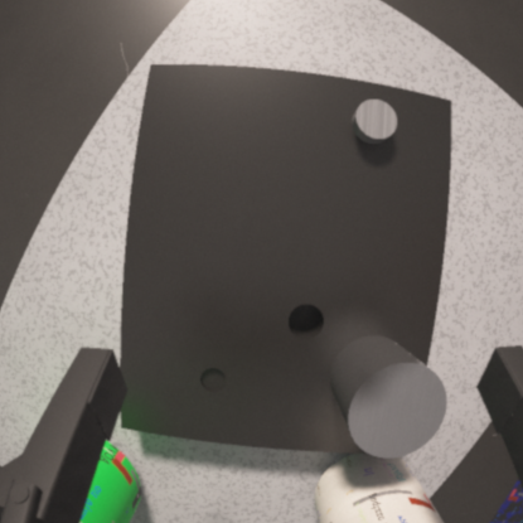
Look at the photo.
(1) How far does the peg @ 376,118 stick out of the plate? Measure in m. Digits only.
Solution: 0.010
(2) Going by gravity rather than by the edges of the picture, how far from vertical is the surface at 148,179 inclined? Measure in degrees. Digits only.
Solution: 90
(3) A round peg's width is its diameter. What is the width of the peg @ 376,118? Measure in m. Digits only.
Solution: 0.021
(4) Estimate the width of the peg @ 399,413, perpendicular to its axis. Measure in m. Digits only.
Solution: 0.043
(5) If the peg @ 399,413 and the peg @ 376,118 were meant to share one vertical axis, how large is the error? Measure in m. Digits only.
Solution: 0.129
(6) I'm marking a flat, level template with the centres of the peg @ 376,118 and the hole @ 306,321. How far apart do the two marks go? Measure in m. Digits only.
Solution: 0.105
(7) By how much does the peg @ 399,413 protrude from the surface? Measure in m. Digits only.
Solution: 0.047
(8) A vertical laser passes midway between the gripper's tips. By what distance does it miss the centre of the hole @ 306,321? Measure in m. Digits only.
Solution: 0.008
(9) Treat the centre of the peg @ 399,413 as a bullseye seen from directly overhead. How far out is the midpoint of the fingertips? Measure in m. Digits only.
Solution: 0.053
